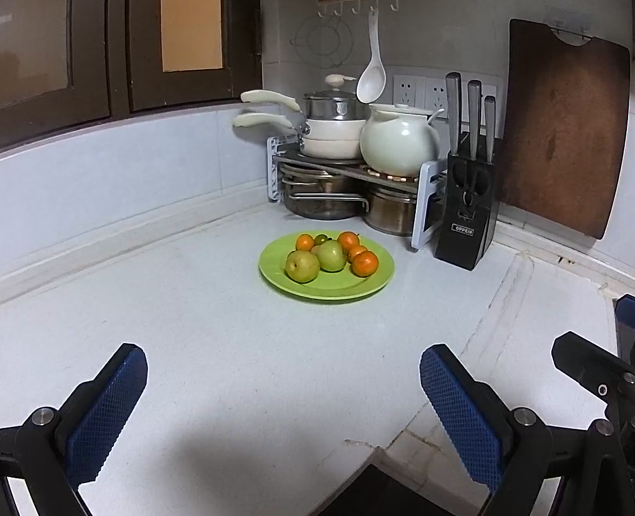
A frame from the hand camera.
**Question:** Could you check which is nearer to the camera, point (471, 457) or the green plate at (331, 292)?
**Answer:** point (471, 457)

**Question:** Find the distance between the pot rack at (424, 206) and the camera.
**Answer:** 557 millimeters

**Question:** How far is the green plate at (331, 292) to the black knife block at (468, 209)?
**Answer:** 280 millimeters

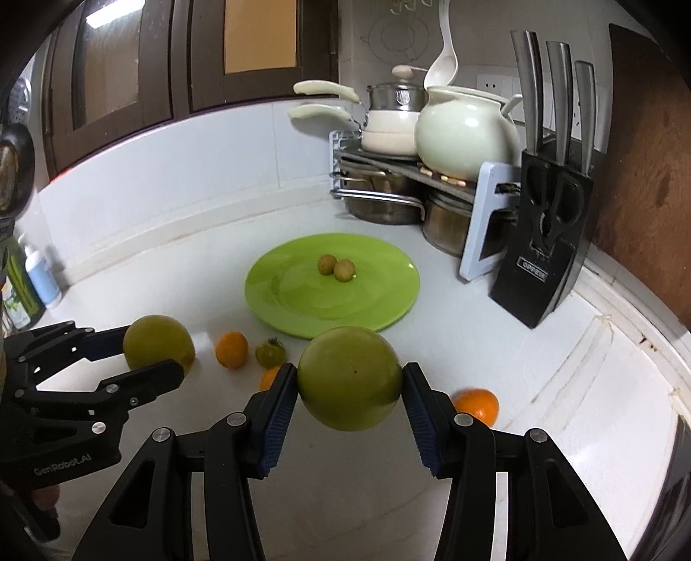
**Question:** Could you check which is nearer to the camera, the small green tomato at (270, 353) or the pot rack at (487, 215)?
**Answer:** the small green tomato

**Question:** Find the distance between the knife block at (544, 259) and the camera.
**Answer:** 241 millimeters

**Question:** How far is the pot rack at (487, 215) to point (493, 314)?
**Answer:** 122 millimeters

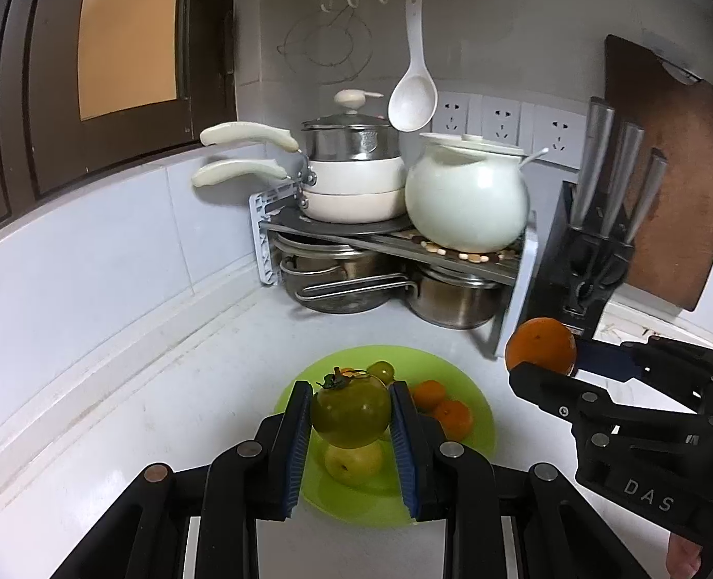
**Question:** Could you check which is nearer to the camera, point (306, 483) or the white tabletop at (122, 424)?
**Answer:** point (306, 483)

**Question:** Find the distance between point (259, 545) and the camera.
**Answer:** 187 millimeters

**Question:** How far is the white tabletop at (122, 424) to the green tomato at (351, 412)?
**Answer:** 347 millimeters

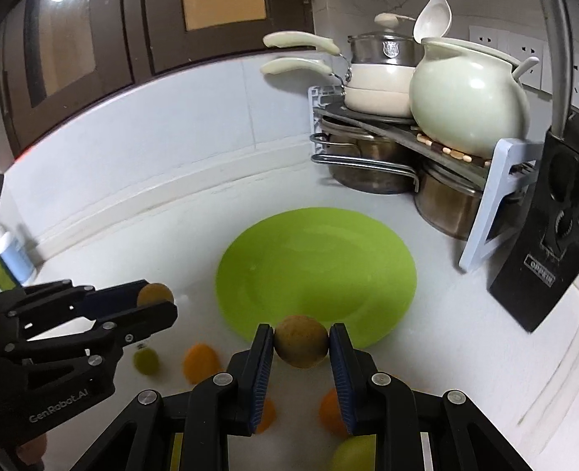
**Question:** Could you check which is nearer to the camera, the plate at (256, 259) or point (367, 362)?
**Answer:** point (367, 362)

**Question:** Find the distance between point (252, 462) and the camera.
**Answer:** 136 millimeters

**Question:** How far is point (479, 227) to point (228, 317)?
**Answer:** 266 millimeters

